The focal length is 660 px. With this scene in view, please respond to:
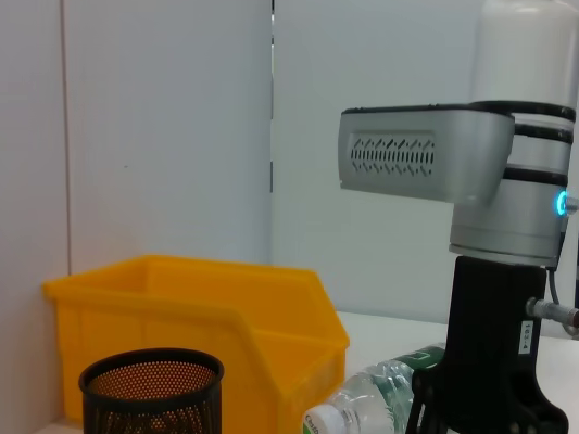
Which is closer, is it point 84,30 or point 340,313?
point 84,30

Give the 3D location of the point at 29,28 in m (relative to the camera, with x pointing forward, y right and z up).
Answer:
(0.509, -0.198, 0.144)

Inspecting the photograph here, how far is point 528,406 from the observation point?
13.16 inches

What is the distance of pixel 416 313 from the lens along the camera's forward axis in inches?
34.68

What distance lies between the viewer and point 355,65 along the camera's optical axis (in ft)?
2.847

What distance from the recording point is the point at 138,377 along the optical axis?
42.2cm

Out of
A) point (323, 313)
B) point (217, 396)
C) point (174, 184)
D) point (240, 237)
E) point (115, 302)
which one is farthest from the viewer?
point (240, 237)

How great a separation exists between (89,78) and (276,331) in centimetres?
27.7

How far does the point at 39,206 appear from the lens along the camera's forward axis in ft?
1.740

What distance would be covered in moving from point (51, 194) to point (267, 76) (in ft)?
1.440

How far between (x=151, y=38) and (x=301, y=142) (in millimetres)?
309

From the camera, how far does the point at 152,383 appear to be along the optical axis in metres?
0.425

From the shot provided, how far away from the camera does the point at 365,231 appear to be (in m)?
0.894

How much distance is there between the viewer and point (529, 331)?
332 mm

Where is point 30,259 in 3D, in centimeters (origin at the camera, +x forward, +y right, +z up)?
(52.5, -20.2, -3.3)

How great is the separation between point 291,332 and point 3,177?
270 mm

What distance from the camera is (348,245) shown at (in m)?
0.906

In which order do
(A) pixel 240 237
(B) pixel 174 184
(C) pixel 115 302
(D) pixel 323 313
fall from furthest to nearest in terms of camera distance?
(A) pixel 240 237, (B) pixel 174 184, (D) pixel 323 313, (C) pixel 115 302

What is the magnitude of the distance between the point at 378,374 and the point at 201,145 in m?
0.358

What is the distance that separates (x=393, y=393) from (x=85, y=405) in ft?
0.781

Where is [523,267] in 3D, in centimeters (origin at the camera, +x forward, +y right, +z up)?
(32.5, 11.4, -2.5)

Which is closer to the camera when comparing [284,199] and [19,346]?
[19,346]
